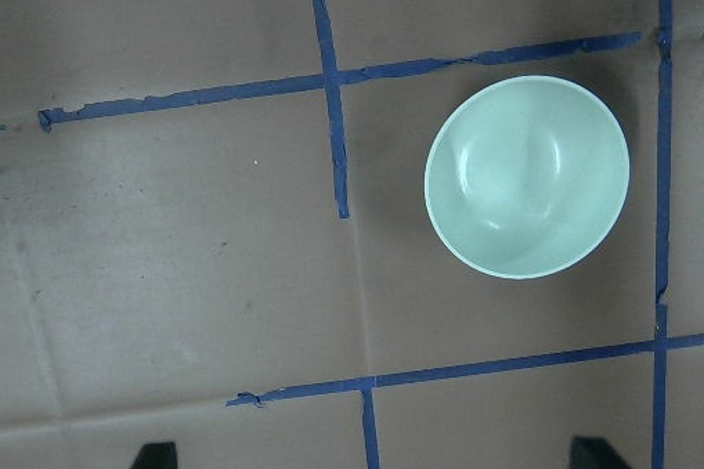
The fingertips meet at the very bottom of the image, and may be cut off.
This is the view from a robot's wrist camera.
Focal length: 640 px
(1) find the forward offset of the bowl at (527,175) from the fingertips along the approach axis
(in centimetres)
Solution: 31.5 cm.
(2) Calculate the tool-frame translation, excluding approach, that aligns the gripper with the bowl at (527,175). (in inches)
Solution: Right by 5.4 in, then up by 2.5 in.
